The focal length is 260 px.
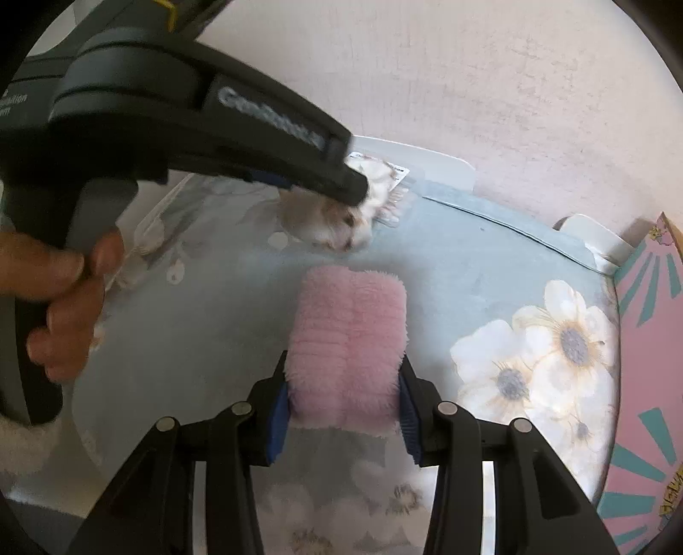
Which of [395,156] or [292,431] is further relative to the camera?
[395,156]

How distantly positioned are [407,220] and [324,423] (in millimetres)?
168

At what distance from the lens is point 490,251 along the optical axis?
183 mm

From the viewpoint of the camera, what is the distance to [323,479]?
0.114 meters

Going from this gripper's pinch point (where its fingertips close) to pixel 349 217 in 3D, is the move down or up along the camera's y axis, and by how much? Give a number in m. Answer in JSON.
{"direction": "up", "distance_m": 0.075}

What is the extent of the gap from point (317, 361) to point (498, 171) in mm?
209

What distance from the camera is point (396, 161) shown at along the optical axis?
0.211m

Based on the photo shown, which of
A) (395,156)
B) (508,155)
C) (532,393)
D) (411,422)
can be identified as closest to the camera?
(411,422)

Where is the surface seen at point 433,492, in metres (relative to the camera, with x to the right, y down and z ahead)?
(0.050, 0.109, 0.105)

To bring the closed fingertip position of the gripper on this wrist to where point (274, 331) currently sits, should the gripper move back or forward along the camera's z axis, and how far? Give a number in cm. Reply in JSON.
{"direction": "forward", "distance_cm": 3.2}

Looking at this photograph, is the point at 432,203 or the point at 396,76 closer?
the point at 396,76

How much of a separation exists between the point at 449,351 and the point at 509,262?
0.311 ft

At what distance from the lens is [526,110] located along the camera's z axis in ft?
0.407

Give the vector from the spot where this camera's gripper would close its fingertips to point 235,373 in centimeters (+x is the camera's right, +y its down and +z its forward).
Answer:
(-6.7, 1.5, 2.0)

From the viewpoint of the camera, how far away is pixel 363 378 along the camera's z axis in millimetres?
91

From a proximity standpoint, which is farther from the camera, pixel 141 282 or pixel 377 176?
pixel 141 282

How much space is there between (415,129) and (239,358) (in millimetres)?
220

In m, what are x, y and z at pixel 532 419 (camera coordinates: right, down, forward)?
(0.119, 0.080, 0.117)

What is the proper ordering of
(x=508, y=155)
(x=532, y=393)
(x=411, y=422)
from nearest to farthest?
(x=411, y=422) < (x=532, y=393) < (x=508, y=155)

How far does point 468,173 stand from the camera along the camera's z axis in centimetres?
19.3

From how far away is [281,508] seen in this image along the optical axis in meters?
0.105

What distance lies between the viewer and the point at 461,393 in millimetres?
133

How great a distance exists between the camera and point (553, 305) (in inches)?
6.05

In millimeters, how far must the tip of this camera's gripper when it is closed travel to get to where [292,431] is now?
51

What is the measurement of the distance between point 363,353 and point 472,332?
0.096 metres

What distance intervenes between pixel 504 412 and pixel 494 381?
0.021 meters

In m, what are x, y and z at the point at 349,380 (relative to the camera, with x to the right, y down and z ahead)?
(0.003, 0.032, 0.091)
